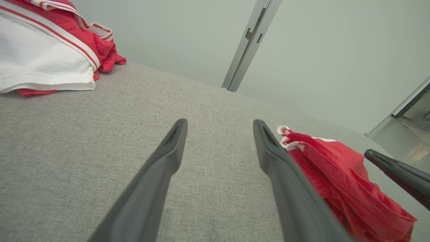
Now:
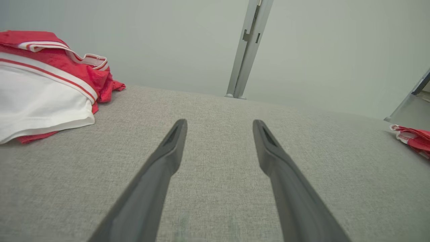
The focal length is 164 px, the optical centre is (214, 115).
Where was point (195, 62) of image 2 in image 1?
[195, 51]
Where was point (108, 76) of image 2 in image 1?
[112, 48]
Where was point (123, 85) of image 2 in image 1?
[124, 59]
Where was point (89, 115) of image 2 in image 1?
[91, 80]
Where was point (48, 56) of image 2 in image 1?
[58, 17]
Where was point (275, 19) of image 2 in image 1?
[278, 23]
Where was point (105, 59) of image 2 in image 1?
[110, 32]
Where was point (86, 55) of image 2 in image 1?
[93, 24]
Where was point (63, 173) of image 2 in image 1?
[63, 128]
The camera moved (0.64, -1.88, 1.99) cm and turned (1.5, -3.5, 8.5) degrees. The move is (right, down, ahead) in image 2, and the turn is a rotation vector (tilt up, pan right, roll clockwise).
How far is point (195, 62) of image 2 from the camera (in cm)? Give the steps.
In image 1: (195, 51)
Lens distortion: small
Without the rotation = (195, 51) rotated by (-1.5, 3.5, -8.5) degrees = (196, 59)
Shift in y = 59 - 62 = -3 px, too small to triangulate
Estimated depth ≈ 63.1 cm
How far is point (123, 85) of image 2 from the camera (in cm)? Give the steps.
In image 1: (124, 59)
Lens distortion: small
Without the rotation = (124, 59) rotated by (-1.5, 3.5, -8.5) degrees = (131, 78)
Shift in x = 131 - 123 = 8 px, too small to triangulate
Estimated depth ≈ 35.0 cm
